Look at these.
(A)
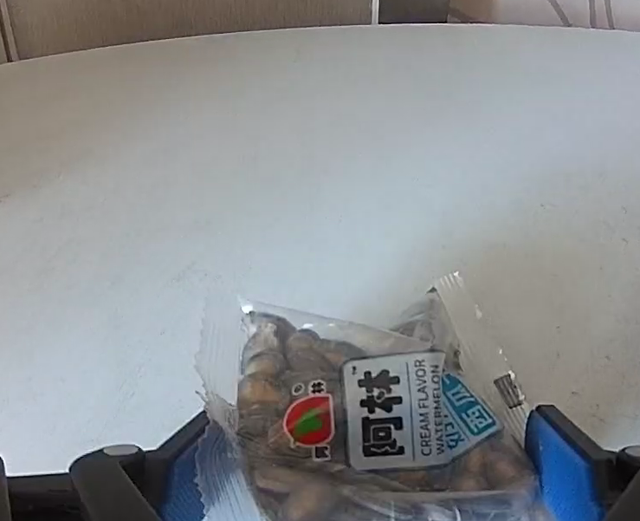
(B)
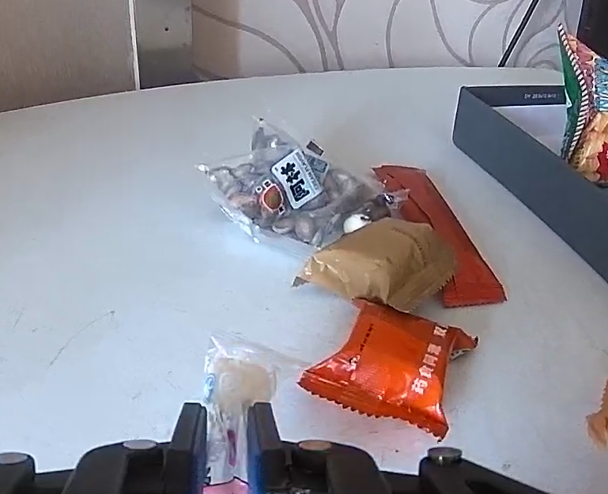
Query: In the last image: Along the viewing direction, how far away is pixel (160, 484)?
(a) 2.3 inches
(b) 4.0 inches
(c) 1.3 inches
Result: b
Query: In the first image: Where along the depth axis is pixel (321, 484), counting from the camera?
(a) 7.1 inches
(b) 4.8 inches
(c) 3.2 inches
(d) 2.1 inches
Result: b
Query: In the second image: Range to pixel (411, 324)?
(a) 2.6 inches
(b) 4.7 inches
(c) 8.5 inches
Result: c
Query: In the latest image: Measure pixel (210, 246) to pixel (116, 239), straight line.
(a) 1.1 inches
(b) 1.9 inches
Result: b
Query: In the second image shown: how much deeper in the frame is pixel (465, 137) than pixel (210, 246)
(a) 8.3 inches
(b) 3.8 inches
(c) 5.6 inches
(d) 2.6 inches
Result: b
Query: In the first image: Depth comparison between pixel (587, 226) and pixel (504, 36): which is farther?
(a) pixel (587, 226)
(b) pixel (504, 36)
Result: b
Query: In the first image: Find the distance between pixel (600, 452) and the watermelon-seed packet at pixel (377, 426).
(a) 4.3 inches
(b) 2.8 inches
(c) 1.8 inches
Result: c
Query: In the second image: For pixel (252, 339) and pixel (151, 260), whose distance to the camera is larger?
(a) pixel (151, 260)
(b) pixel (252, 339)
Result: a
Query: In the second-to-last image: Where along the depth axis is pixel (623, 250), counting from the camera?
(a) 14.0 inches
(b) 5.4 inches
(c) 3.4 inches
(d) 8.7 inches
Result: d
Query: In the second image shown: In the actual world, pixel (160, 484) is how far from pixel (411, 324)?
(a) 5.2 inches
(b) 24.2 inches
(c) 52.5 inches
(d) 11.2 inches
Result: a
